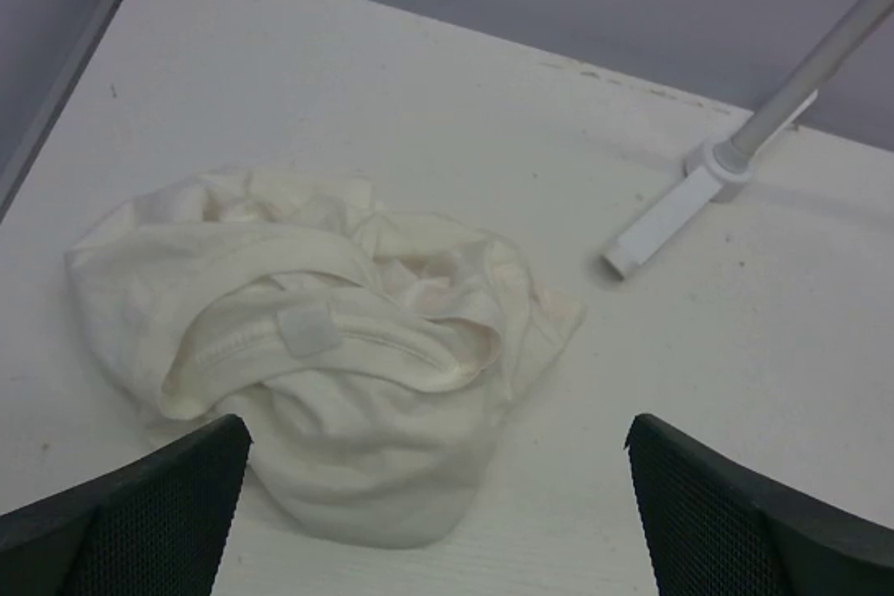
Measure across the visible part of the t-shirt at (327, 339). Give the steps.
Physical size ~ 28.0 cm
Opposite edges: (116, 212), (496, 440)
Size in the image = sqrt((496 - 116)**2 + (440 - 212)**2) = 443 px
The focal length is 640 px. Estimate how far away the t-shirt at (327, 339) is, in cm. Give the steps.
Depth = focal length * physical size / size in the image = 640 * 28.0 / 443 = 40.5 cm
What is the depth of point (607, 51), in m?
0.666
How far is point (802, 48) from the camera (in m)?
0.643
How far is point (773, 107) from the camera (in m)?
0.524
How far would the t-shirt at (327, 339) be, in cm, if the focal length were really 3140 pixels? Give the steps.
Depth = focal length * physical size / size in the image = 3140 * 28.0 / 443 = 198.5 cm
